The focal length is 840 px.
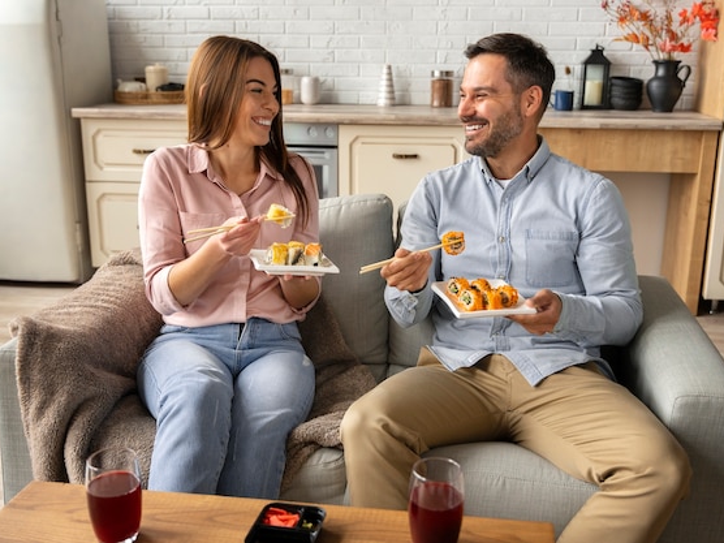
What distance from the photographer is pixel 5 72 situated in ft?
12.3

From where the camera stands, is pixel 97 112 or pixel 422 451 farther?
pixel 97 112

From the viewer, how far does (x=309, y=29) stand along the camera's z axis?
4.16m

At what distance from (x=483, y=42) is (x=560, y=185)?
15.4 inches

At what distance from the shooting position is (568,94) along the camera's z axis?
3855 mm

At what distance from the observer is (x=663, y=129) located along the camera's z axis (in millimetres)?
3428

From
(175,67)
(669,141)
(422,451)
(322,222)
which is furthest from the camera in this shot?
(175,67)

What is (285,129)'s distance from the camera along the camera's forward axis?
3736mm

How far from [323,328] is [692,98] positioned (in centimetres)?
267

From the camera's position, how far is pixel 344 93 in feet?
13.8

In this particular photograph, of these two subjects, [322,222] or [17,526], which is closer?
[17,526]

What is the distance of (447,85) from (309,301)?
228cm

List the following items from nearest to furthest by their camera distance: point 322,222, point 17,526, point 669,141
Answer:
point 17,526 → point 322,222 → point 669,141

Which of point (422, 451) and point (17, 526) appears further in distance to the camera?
point (422, 451)

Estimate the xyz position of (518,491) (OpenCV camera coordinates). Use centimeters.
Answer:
(31, 43, 164)

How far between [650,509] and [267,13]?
3299 mm

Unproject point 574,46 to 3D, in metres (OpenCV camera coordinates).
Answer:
(1.02, -1.08, 4.00)

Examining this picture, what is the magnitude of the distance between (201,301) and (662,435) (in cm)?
101

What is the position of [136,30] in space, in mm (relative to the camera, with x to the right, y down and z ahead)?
(-1153, -1230, 4283)

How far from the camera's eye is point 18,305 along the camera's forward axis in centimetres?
382

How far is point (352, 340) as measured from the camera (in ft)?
7.06

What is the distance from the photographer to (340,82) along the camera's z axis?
13.8 ft

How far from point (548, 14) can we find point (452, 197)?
7.61 feet
